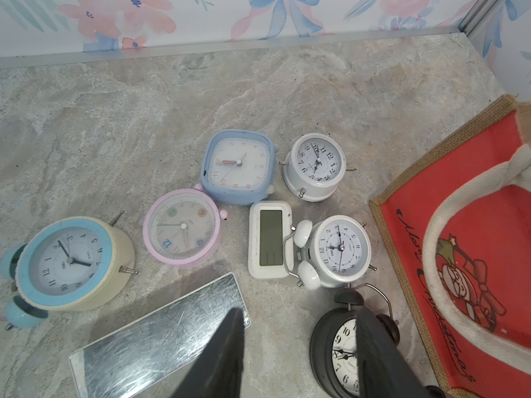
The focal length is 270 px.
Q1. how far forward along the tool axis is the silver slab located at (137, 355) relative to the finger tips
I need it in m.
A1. 0.093 m

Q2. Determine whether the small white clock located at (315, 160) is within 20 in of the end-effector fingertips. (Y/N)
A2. Y

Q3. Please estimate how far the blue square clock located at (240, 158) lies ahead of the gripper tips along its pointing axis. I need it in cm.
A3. 26.3 cm

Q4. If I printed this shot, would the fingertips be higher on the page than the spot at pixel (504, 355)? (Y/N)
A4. Y

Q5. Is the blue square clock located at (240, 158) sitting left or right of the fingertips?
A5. left

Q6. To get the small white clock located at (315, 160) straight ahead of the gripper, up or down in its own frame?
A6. down

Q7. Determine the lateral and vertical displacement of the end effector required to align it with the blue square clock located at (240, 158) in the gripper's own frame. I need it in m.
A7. 0.087 m left, then 0.067 m down

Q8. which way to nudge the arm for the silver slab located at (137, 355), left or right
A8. left

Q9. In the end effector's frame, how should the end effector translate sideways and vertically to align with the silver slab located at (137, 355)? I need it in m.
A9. 0.165 m left, then 0.185 m down

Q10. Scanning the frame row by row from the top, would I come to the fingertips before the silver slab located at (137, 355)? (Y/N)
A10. Y

